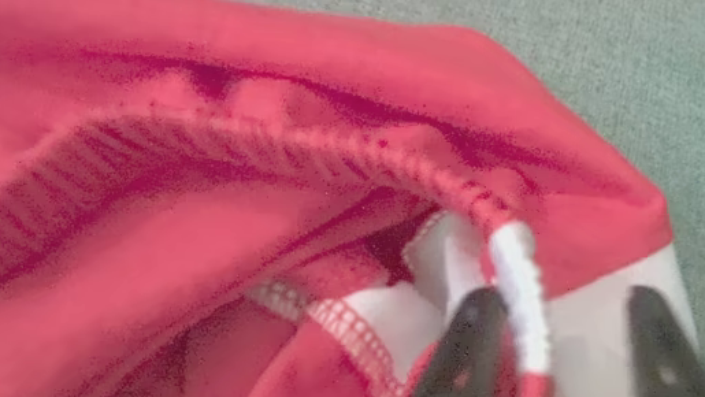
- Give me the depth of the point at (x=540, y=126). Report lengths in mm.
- Close to 128 millimeters.
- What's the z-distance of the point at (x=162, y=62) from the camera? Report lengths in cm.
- I'd estimate 15.4 centimeters.
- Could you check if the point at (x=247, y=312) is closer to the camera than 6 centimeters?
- no
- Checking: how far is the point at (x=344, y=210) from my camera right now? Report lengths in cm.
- Close to 13.5 centimeters.
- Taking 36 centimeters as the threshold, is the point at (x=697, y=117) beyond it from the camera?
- no
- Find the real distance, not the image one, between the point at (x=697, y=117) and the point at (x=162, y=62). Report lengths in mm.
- I'd say 146 millimeters.
